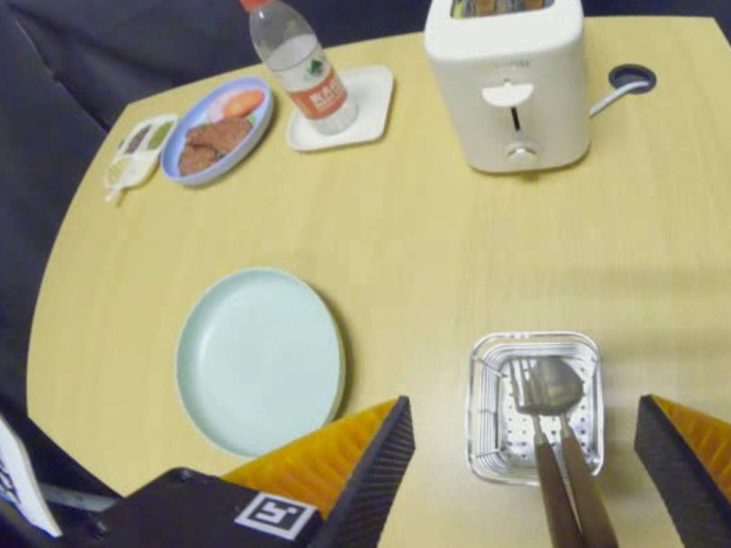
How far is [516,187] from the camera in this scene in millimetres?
399

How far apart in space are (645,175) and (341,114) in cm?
35.7

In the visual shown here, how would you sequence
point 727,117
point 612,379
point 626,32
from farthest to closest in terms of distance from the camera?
1. point 626,32
2. point 727,117
3. point 612,379

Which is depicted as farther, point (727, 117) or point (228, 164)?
point (228, 164)

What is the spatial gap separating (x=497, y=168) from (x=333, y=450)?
0.35 metres

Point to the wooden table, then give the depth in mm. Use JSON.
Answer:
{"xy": [683, 262], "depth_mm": 296}

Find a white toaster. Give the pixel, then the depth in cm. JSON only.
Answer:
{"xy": [509, 75], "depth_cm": 27.8}

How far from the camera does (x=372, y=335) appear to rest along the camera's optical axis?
0.40m

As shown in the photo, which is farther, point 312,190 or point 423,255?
point 312,190

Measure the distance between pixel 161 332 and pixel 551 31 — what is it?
1.777 ft

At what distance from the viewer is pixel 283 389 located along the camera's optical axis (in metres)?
0.41

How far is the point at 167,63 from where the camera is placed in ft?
2.74

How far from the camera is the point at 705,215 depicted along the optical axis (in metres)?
0.30

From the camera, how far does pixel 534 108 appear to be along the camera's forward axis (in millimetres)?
305

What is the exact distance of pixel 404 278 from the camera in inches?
16.01

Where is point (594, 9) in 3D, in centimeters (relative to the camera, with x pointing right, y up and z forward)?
(32.5, 48.1, 51.5)

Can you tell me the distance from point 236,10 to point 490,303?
76.1 centimetres

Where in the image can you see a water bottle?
(301,61)

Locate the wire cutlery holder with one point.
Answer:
[536,405]

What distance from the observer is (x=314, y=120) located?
51.3 centimetres

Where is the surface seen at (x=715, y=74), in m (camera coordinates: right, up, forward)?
(0.395, 0.271, 0.354)
